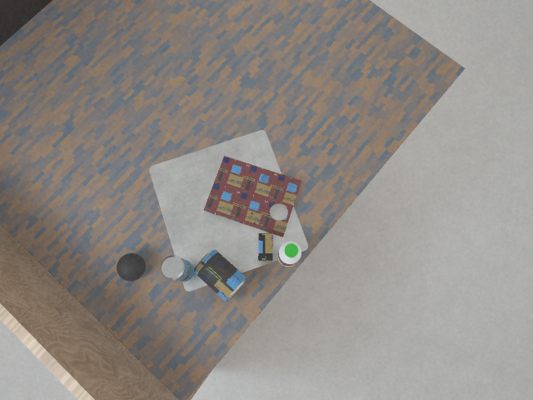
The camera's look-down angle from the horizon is 77°.
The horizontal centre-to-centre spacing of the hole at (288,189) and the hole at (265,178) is 0.067 m.
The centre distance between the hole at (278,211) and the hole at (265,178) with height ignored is 0.093 m.
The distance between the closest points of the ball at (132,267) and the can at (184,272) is 0.061 m.
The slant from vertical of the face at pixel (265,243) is 90°.
